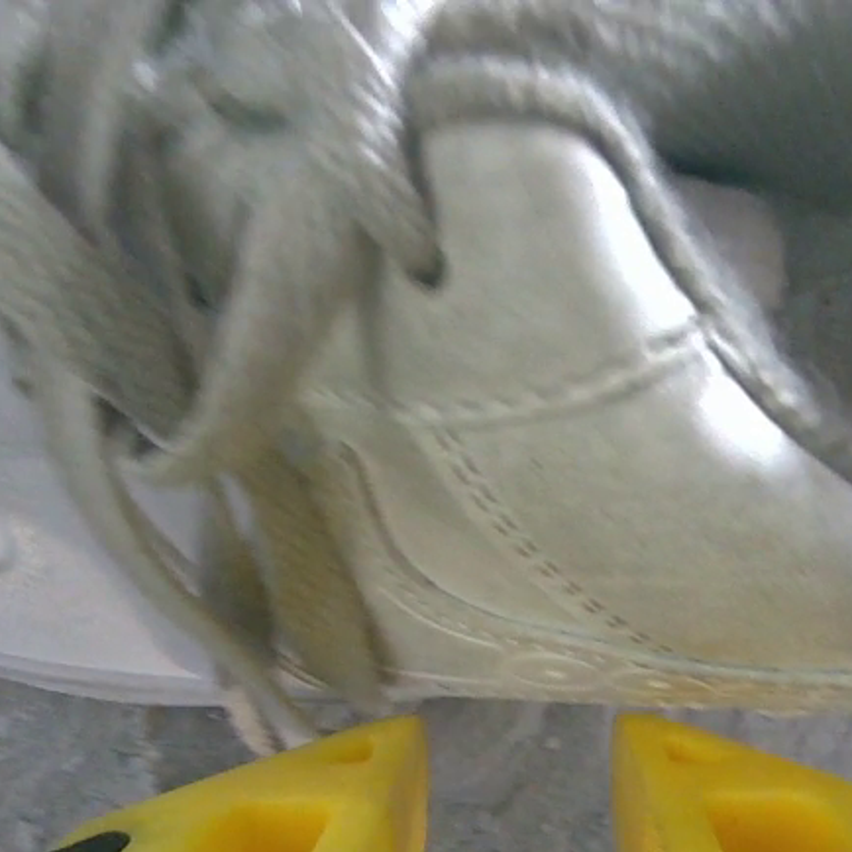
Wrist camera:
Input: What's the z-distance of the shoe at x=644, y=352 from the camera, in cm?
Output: Approx. 4.9 cm
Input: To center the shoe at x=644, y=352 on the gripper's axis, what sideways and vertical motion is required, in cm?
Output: Right: 0.8 cm, up: 5.7 cm
